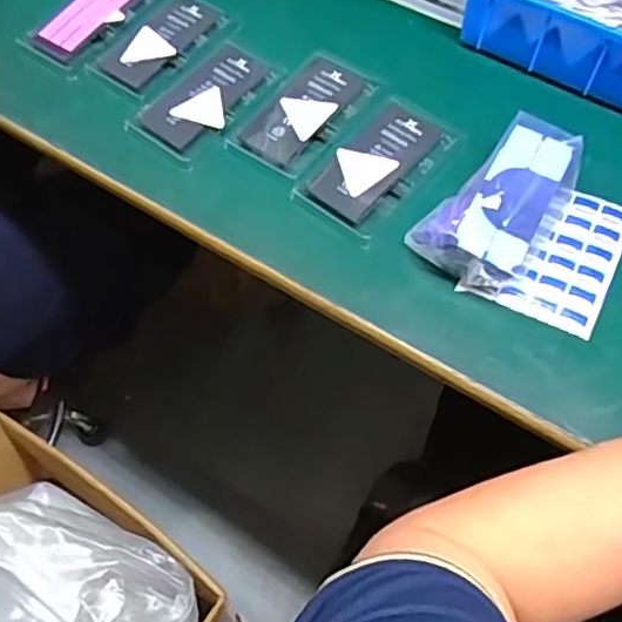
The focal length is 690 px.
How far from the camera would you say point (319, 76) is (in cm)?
56.5

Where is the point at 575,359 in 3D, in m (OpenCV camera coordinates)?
(0.169, 0.030, 0.454)

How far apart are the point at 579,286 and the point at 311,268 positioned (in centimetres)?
18.2

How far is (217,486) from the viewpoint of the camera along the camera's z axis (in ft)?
3.511

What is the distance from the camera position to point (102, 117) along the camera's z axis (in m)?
0.558

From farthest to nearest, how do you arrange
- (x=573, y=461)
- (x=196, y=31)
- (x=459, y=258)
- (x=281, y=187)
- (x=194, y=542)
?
1. (x=194, y=542)
2. (x=196, y=31)
3. (x=281, y=187)
4. (x=459, y=258)
5. (x=573, y=461)

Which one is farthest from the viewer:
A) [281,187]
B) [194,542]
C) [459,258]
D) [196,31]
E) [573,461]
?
[194,542]

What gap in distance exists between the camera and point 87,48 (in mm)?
585

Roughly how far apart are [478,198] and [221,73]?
9.71 inches

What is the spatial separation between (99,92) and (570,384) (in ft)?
1.418

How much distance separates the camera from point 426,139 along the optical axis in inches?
20.77

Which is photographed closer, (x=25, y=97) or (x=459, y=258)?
(x=459, y=258)

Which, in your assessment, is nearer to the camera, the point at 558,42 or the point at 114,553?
the point at 114,553

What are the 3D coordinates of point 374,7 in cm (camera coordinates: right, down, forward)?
(5.8, -28.0, 62.5)

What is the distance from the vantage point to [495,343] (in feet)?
1.523

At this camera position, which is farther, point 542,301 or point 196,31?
point 196,31

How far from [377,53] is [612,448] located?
1.191 ft

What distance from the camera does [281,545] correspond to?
1064 mm

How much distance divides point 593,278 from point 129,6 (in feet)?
1.502

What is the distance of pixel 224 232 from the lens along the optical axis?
503mm

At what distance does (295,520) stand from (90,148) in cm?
70.9

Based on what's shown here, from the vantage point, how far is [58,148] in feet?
1.778

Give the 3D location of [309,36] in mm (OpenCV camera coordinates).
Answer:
(-2, -236, 581)
